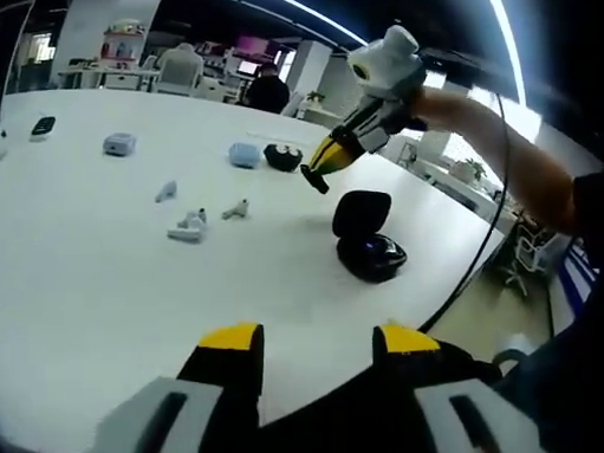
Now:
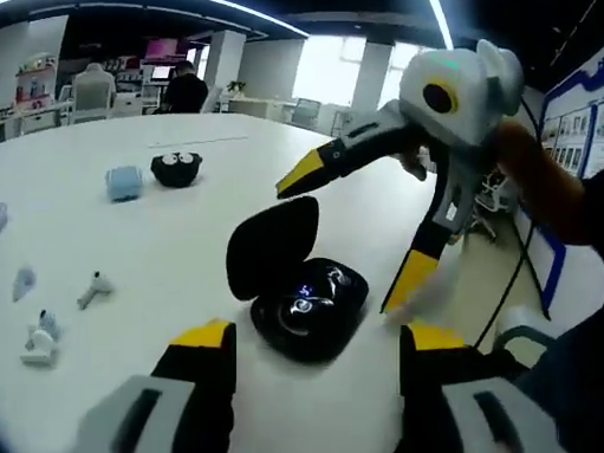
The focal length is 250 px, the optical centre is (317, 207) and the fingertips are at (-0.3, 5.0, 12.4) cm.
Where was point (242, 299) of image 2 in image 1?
[340, 240]
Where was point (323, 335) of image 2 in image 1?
[375, 269]
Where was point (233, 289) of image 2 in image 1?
[334, 231]
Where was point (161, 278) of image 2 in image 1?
[281, 220]
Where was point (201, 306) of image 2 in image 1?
[306, 249]
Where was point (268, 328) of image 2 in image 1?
[345, 256]
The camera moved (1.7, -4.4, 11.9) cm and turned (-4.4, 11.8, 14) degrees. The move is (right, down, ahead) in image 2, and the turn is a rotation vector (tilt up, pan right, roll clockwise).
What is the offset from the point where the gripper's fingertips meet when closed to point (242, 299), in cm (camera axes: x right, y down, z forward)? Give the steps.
Match in image 1: (340, 240)
Lens distortion: too large to triangulate
Depth by eye ≈ 14.3 cm
Right of the camera ≈ -4.6 cm
Down from the camera ≈ 5.7 cm
Offset = (right, down, depth) - fingertips = (-4.6, 5.7, 14.3) - (-0.3, 5.0, 12.4) = (-4.3, 0.7, 1.9) cm
Between the fingers? no
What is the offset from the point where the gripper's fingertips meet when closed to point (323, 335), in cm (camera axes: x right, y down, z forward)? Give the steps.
Match in image 1: (375, 269)
Lens distortion: too large to triangulate
Depth by eye ≈ 13.0 cm
Right of the camera ≈ 0.4 cm
Down from the camera ≈ 7.3 cm
Offset = (right, down, depth) - fingertips = (0.4, 7.3, 13.0) - (-0.3, 5.0, 12.4) = (0.7, 2.3, 0.6) cm
Between the fingers? no
